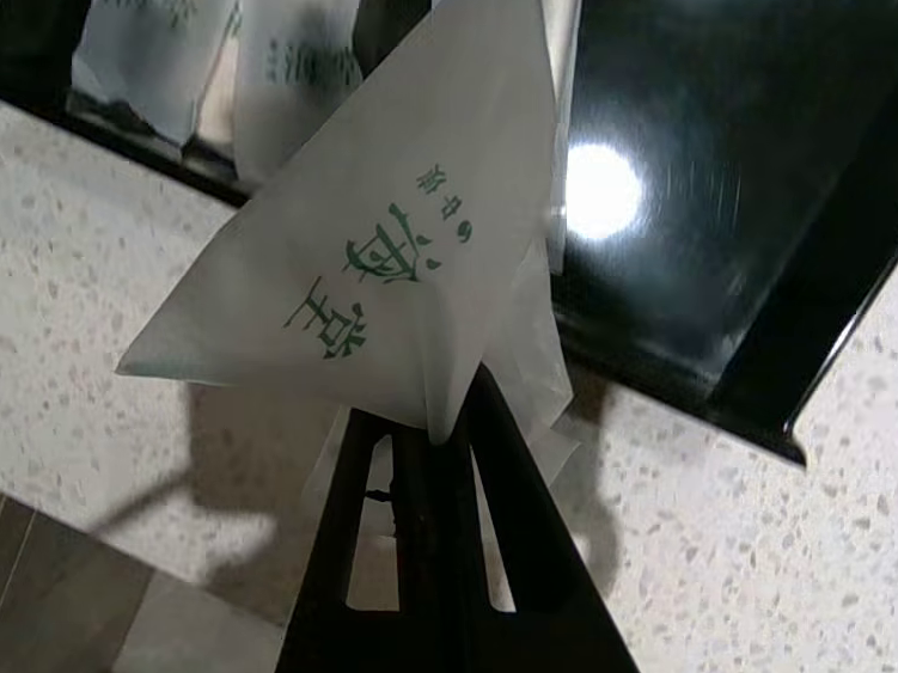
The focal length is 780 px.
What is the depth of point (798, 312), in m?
0.183
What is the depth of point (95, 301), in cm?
22.9
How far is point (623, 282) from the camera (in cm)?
20.7
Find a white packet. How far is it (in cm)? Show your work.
Pixel: (159, 13)
Edge pixels: (87, 17), (214, 60)
Size in the image = sqrt((214 - 87)**2 + (60 - 17)**2) = 134 px
True size ~ 3.2 cm
Distance from the camera = focal length * true size / size in the image = 780 * 3.2 / 134 = 18.6 cm
